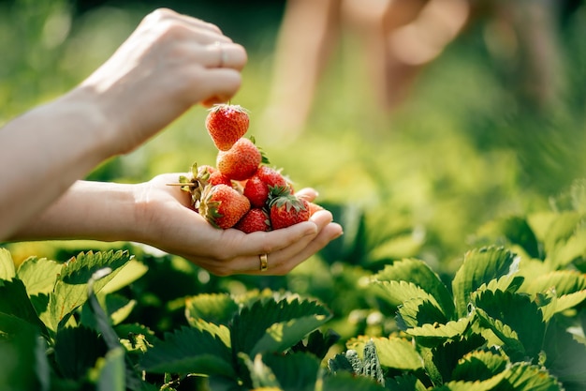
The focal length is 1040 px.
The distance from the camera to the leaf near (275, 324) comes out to seventy-four centimetres.
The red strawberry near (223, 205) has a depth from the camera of eighty-seven centimetres.
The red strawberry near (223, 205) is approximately four centimetres in width.
